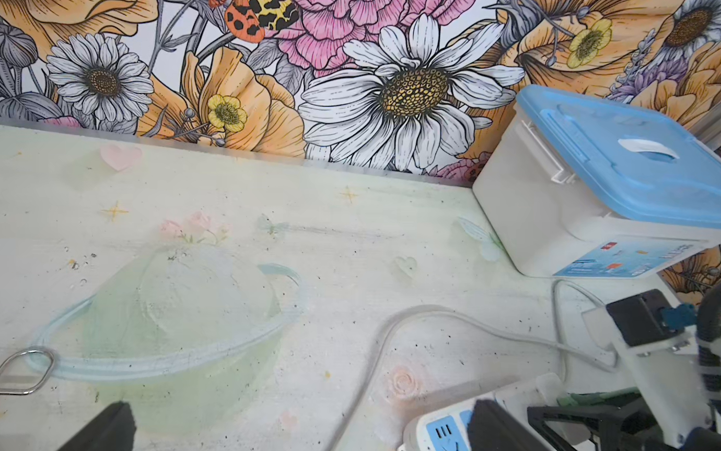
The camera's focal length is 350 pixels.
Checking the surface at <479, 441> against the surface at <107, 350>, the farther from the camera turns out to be the surface at <107, 350>.
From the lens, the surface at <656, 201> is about 0.47 metres away.
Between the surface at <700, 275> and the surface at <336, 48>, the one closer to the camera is the surface at <336, 48>.
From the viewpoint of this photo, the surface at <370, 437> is 0.36 metres away.
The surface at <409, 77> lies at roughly 0.54 metres from the camera.
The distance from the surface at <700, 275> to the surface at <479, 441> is 0.87 metres.
